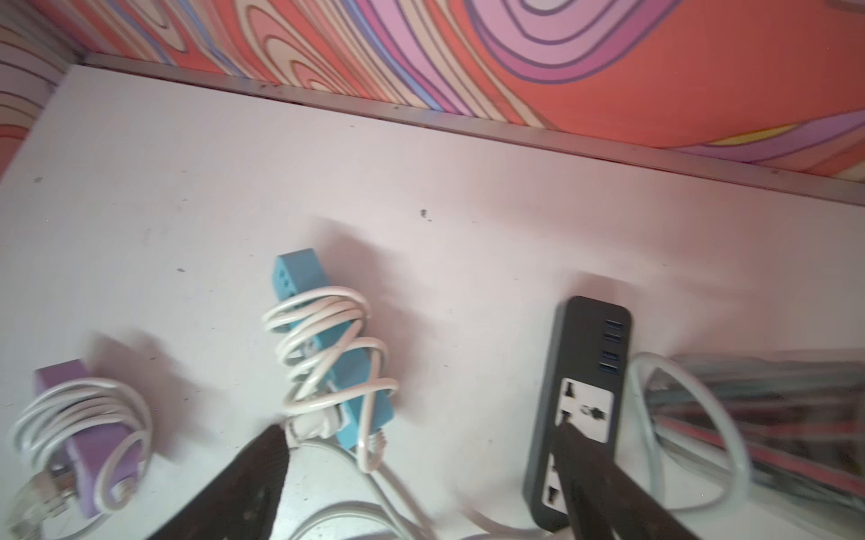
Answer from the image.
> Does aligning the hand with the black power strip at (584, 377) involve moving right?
Yes.
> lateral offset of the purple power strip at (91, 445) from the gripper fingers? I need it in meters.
0.269 m left.
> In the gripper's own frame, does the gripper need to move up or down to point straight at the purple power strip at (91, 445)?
For pointing at the purple power strip at (91, 445), the required vertical shift in the gripper's own frame is down.
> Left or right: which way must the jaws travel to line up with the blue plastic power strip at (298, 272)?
Pretty sure it's left.
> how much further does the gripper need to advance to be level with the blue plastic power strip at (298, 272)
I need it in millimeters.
Roughly 168 mm.
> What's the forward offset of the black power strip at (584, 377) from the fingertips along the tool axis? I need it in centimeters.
Estimated 11.3 cm.
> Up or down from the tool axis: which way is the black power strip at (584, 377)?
To aim directly at the black power strip at (584, 377), the end effector must shift, in its own frame, down.
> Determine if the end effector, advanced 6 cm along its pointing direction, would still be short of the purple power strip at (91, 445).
Yes.
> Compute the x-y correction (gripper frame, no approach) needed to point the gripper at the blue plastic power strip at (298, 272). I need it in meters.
The gripper should go 0.104 m left and 0.031 m down.
